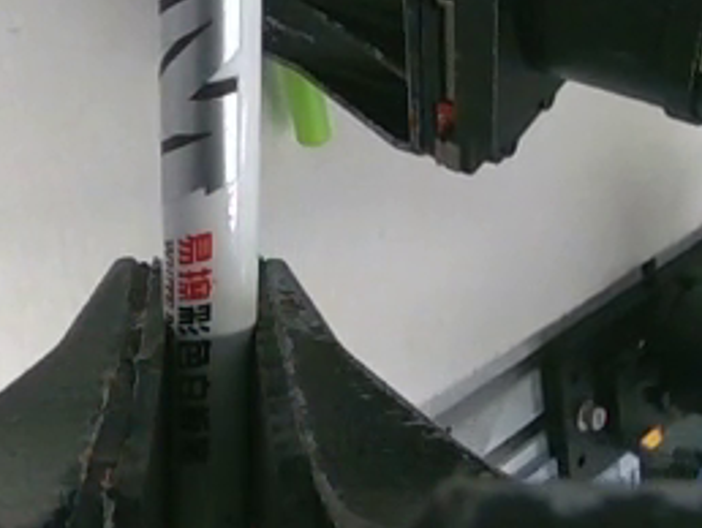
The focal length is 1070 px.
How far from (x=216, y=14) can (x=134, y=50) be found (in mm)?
205

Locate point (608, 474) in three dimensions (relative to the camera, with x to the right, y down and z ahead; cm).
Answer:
(11.7, 9.6, 52.5)

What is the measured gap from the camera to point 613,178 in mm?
495

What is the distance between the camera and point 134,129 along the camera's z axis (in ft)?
0.972

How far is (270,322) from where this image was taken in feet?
0.382

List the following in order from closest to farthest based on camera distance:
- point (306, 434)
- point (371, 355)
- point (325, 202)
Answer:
point (306, 434)
point (325, 202)
point (371, 355)

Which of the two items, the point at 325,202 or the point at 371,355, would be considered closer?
the point at 325,202

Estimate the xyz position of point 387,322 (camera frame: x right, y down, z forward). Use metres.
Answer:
(0.012, 0.020, 0.391)

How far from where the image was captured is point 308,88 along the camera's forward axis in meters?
0.324

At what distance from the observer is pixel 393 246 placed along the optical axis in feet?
1.272

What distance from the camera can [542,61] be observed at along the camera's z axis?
239mm

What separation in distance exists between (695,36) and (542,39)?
0.033 metres

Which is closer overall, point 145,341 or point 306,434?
point 306,434

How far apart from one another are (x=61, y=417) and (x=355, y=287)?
28.8 centimetres

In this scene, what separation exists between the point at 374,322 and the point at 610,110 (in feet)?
0.564

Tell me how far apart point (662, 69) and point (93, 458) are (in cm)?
17.2

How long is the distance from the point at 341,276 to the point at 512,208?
101 mm

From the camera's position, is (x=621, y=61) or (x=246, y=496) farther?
(x=621, y=61)

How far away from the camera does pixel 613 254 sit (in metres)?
0.504

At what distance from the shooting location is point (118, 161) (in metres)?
0.293

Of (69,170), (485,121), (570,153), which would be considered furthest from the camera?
(570,153)

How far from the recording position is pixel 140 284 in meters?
0.128

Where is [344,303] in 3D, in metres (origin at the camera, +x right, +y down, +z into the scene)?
(-0.003, 0.013, 0.372)
